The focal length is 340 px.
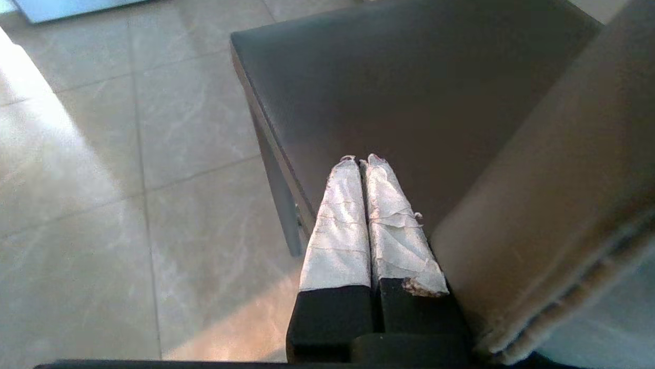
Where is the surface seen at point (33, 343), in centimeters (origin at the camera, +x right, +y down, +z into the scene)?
(-64.0, 34.8, 74.4)

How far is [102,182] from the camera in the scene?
3.321ft

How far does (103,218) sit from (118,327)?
12.63 inches

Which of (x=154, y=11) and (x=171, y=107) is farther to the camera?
(x=154, y=11)

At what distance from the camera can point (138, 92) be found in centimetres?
126.8

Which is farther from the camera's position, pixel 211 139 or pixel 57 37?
pixel 57 37

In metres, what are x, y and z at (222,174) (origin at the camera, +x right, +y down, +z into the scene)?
(-0.310, -0.030, 1.024)

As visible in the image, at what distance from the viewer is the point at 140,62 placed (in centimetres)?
137.9

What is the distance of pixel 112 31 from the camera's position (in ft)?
5.030

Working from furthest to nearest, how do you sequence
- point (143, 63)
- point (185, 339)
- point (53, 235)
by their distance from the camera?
1. point (143, 63)
2. point (53, 235)
3. point (185, 339)

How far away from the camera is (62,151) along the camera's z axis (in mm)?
1095

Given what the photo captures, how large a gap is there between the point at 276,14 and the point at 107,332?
141.9cm

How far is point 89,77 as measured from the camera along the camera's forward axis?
1.331 metres

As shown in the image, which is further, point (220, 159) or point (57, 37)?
point (57, 37)

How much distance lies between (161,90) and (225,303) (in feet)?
2.870

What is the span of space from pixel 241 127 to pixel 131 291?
0.587m

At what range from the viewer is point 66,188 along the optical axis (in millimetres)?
1003

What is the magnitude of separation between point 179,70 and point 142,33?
14.20 inches

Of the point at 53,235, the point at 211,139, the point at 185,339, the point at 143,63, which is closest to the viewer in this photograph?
the point at 185,339

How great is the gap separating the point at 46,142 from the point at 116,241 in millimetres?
512

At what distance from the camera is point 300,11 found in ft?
5.195

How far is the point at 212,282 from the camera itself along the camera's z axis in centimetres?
82.2

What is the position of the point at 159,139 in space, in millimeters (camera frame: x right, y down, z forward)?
(-544, -145, 1118)
